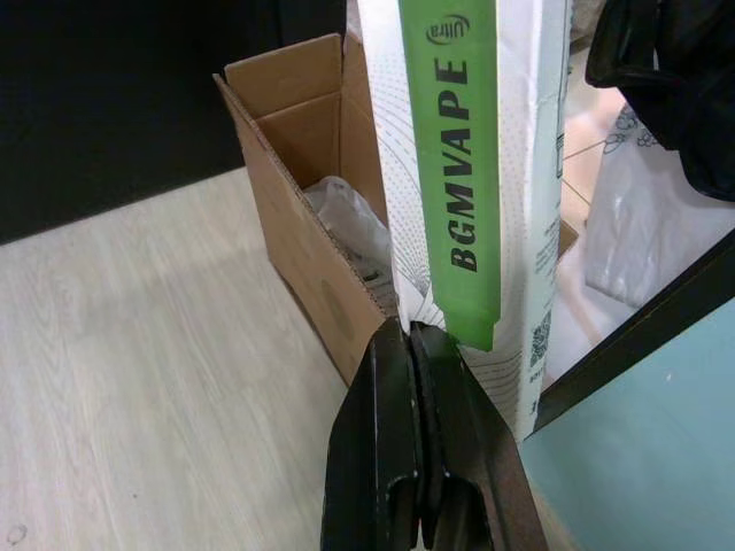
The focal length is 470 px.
**Question:** Hey, which is nearer the camera, the point at x=620, y=178 or the white-green package located at x=466, y=173?
**Answer:** Between the point at x=620, y=178 and the white-green package located at x=466, y=173, the lens is nearest to the white-green package located at x=466, y=173.

**Question:** Hey, which is nearer the camera, the point at x=102, y=238 or the point at x=505, y=153?
**Answer:** Between the point at x=102, y=238 and the point at x=505, y=153, the lens is nearest to the point at x=505, y=153.

**Question:** Hey, which is nearer the camera, the point at x=115, y=506 or the point at x=285, y=18?
**Answer:** Between the point at x=115, y=506 and the point at x=285, y=18, the lens is nearest to the point at x=115, y=506.

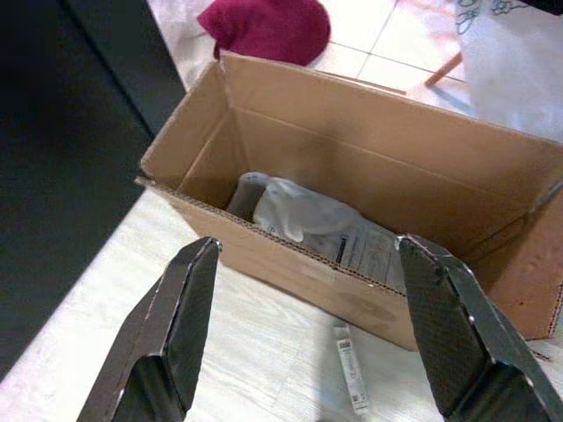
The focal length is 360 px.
**Question:** Hey, which is nearer the camera, the open cardboard box located at x=369, y=166 or the point at x=237, y=405?
**Answer:** Between the open cardboard box located at x=369, y=166 and the point at x=237, y=405, the lens is nearest to the open cardboard box located at x=369, y=166.

**Question:** Hey, which is nearer the camera, the point at x=493, y=136 or the point at x=299, y=340?
**Answer:** Between the point at x=493, y=136 and the point at x=299, y=340, the lens is nearest to the point at x=493, y=136.

**Question:** Hey, which is nearer the camera, the point at x=347, y=108 or the point at x=274, y=175?
**Answer:** Between the point at x=347, y=108 and the point at x=274, y=175, the lens is nearest to the point at x=347, y=108.

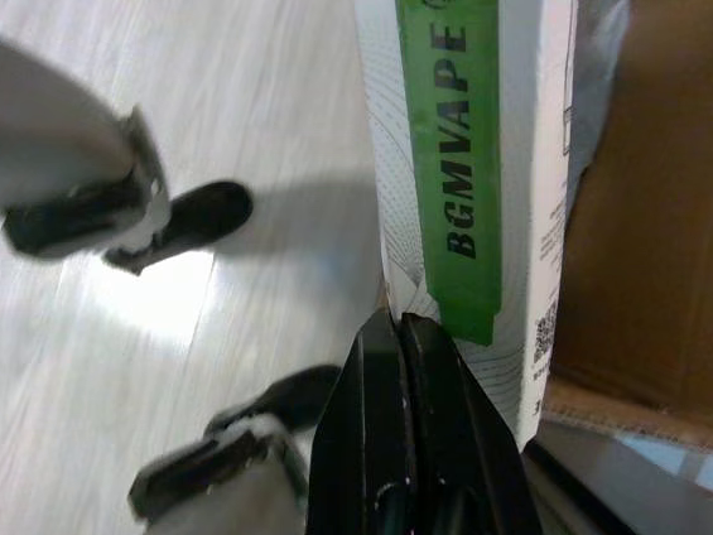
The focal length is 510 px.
**Question:** Hey, which is nearer the camera, the point at x=4, y=470 or the white-and-green packet located at x=467, y=149?
**Answer:** Between the point at x=4, y=470 and the white-and-green packet located at x=467, y=149, the lens is nearest to the white-and-green packet located at x=467, y=149.

**Question:** Hey, which is nearer the camera, the point at x=23, y=246 or the point at x=112, y=411?
**Answer:** Between the point at x=23, y=246 and the point at x=112, y=411, the lens is nearest to the point at x=23, y=246.

**Question:** Hey, which is nearer the camera, the point at x=237, y=400 or the point at x=43, y=192?
**Answer:** Between the point at x=237, y=400 and the point at x=43, y=192, the lens is nearest to the point at x=43, y=192.

